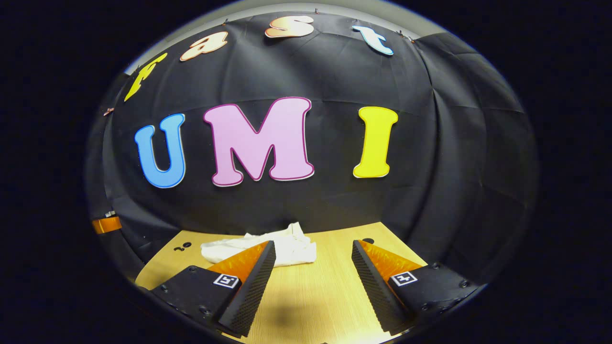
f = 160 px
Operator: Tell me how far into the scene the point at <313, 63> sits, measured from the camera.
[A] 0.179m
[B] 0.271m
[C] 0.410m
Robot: [C]
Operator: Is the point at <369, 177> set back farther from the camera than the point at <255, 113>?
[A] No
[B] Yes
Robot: [B]
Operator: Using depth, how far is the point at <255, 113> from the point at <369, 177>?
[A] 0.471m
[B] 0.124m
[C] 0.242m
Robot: [A]
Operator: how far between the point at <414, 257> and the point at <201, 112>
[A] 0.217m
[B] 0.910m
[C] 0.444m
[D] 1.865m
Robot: [B]
